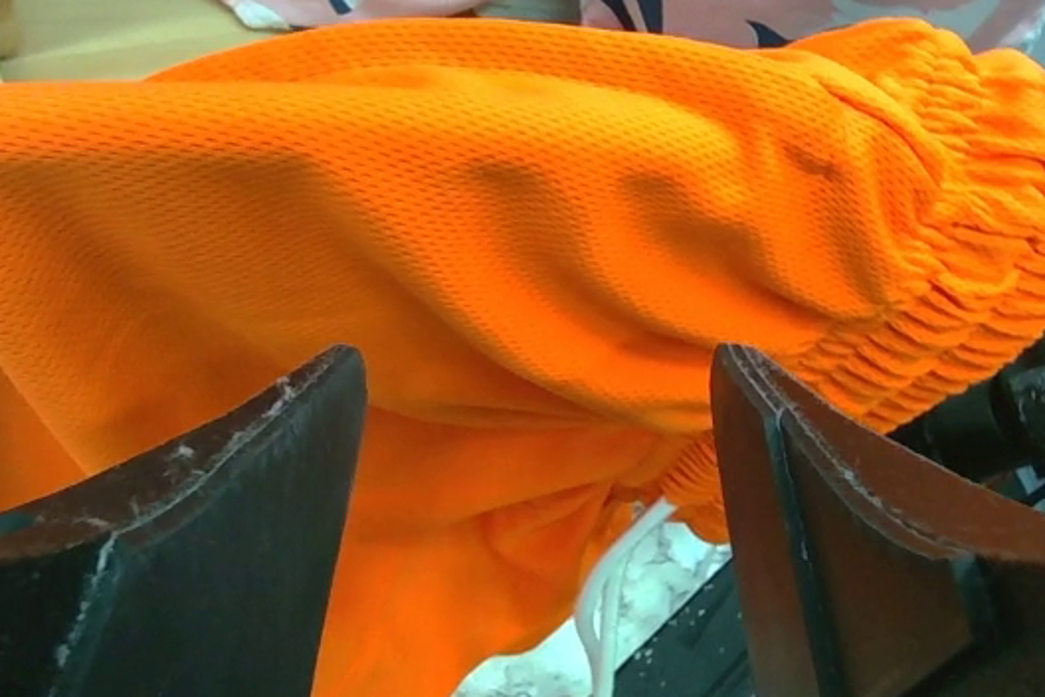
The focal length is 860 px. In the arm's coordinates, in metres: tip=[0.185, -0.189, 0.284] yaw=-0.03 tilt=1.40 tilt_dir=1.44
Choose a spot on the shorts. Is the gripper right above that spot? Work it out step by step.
Shorts: pixel (487, 206)
Spot straight below the gripper: (542, 364)
Offset right in the picture ≈ -0.020 m
Offset up in the picture ≈ 0.014 m
Picture right, in the arm's axes = (cos(yaw), sin(yaw)) = (cos(-0.03), sin(-0.03)) = (1.000, -0.030)
Picture up, in the arm's axes = (-sin(yaw), cos(yaw)) = (0.030, 1.000)
Move = offset right × picture right + offset up × picture up = -0.020 × (1.000, -0.030) + 0.014 × (0.030, 1.000) = (-0.020, 0.015) m
Target = tip + move = (0.185, -0.189) + (-0.020, 0.015) = (0.165, -0.174) m
Distance to move = √((-0.020)² + 0.015²) = 0.025 m
Lined up (within 0.02 m)? 0.025 ≥ 0.02, so no
